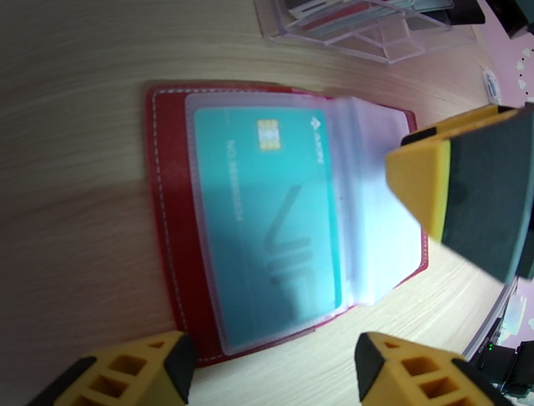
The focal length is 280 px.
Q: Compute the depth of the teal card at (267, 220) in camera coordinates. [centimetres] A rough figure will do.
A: 10
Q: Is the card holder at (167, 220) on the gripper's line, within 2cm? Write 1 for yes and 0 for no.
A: 0
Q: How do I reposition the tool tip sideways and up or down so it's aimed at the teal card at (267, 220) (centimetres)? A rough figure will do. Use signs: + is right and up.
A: [+0, +3]
